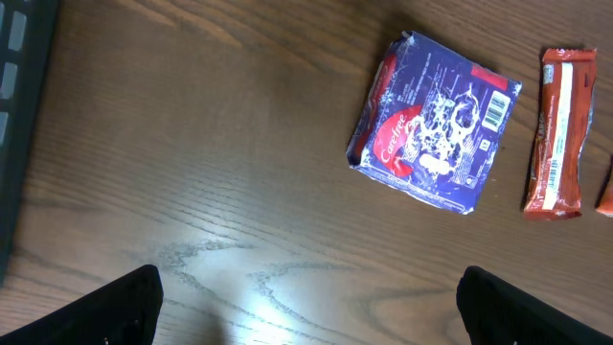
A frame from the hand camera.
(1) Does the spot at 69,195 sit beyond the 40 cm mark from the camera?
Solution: no
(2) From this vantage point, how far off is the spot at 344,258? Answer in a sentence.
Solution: Its depth is about 32.6 cm.
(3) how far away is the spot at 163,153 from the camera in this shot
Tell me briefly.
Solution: About 29.3 cm.
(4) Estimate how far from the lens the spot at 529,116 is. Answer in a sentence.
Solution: It's roughly 33.6 cm from the lens.
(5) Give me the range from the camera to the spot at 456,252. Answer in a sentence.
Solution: I'd say 34.2 cm.
